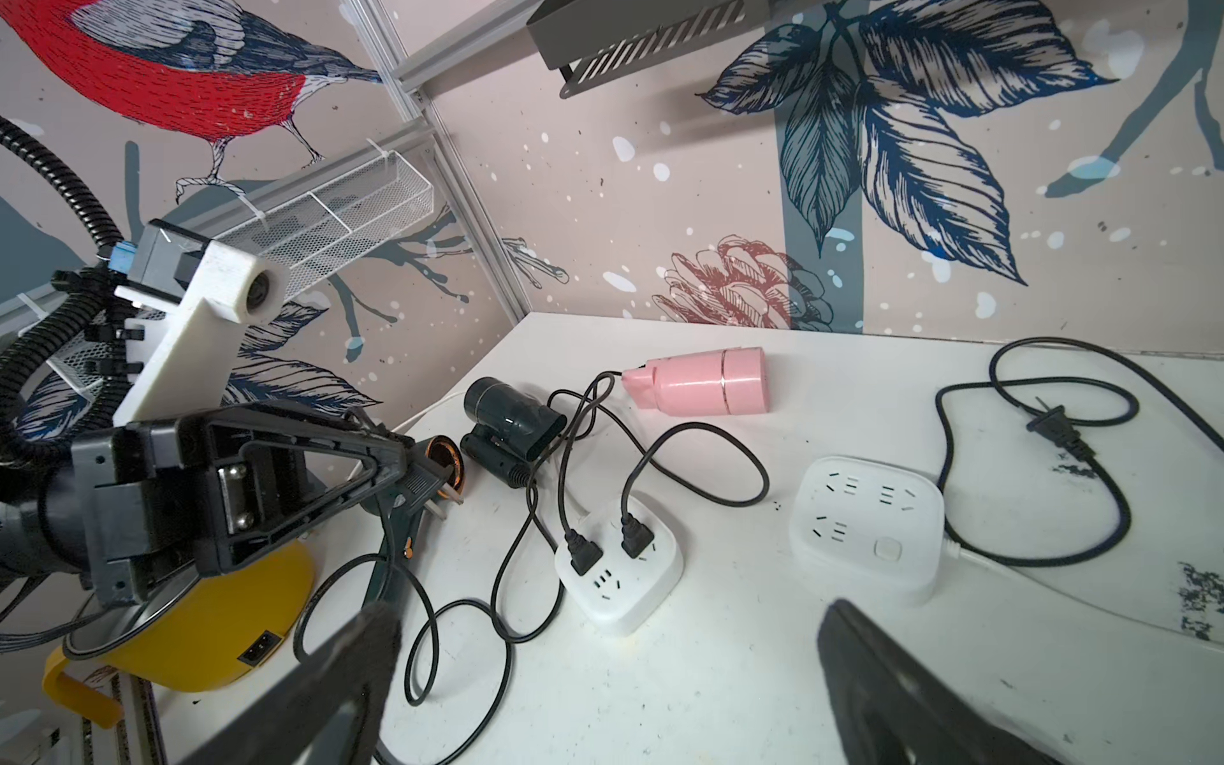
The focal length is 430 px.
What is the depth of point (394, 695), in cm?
38.7
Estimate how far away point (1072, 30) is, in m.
0.32
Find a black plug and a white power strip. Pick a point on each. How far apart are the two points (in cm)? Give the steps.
Black plug: at (635, 532), depth ≈ 36.4 cm
White power strip: at (626, 585), depth ≈ 35.7 cm
Difference across the image ≈ 3.9 cm
Depth difference = 36.4 - 35.7 = 0.7 cm
Straight-line distance = sqrt(difference across the image^2 + depth difference^2) = sqrt(3.9^2 + 0.7^2) = 4.0 cm
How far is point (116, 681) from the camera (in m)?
0.51
